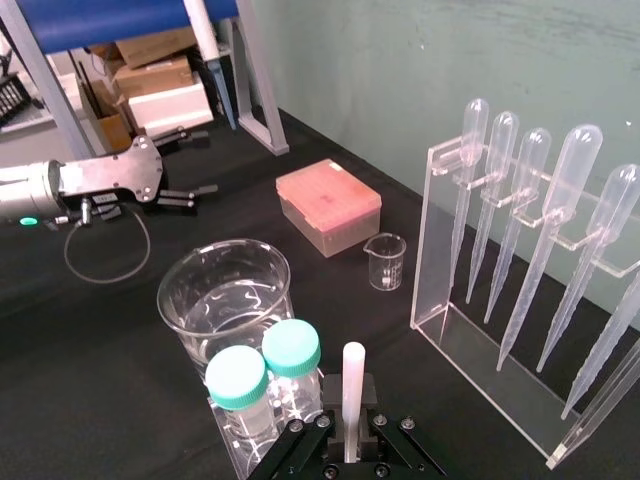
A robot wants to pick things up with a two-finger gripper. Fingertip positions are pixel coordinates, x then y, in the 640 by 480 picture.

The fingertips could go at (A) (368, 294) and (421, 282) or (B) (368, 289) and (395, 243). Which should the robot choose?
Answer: B

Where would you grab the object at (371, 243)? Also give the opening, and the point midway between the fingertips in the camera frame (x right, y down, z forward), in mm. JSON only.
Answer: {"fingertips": [[354, 265], [413, 267]], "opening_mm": 62, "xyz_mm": [64, 21, 419]}

